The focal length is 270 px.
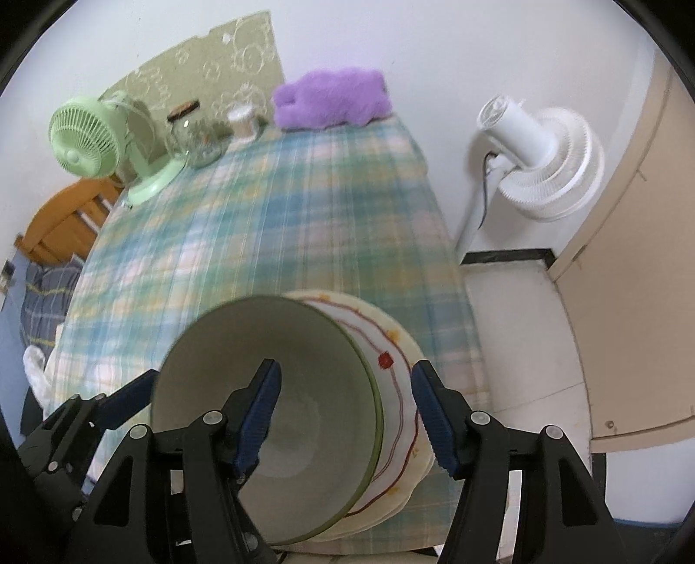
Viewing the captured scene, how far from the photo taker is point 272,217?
343mm

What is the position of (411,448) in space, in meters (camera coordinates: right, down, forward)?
(0.045, 0.103, 0.157)

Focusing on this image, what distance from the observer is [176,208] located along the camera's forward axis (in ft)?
1.30

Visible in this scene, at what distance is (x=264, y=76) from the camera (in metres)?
0.40

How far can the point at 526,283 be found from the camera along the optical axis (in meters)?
1.03

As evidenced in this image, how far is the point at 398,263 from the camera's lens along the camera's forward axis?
0.28 m

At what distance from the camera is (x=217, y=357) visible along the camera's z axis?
143 millimetres

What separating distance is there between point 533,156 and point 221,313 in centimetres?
57.7

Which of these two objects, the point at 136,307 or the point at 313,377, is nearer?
the point at 313,377

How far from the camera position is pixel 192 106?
0.34 metres

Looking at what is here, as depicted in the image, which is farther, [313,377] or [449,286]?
[449,286]

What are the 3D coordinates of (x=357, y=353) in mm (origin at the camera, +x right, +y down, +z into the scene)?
(5, 25, 116)

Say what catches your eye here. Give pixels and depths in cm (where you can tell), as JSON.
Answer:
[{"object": "wooden chair", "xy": [65, 221]}, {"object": "white floor fan", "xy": [547, 165], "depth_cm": 36.7}, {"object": "beige door", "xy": [643, 260]}]

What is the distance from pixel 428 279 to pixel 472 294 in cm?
90.2

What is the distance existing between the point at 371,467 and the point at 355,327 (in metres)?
0.12

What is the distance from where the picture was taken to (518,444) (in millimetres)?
63

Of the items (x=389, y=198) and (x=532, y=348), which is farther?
(x=532, y=348)

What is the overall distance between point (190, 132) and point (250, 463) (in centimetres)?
54.1
